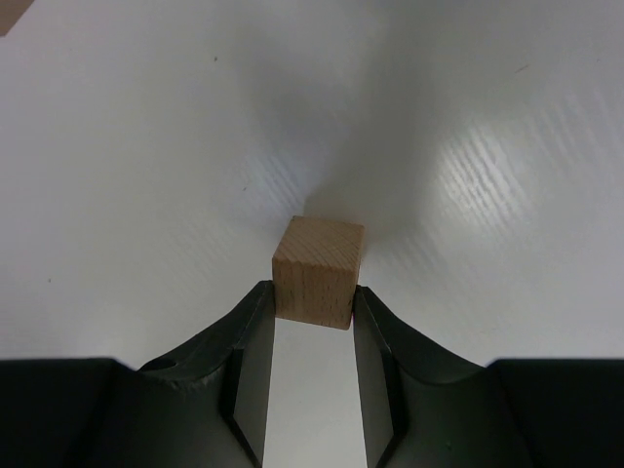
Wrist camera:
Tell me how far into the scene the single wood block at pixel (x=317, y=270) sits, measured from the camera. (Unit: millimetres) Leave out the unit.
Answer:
131
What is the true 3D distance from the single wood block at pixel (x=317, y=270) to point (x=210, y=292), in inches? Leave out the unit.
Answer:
3.5
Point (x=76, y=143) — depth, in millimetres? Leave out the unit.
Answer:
170
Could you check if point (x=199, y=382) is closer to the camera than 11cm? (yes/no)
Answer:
yes
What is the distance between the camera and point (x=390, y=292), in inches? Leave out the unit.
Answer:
6.8
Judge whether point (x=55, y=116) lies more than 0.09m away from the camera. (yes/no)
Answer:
yes
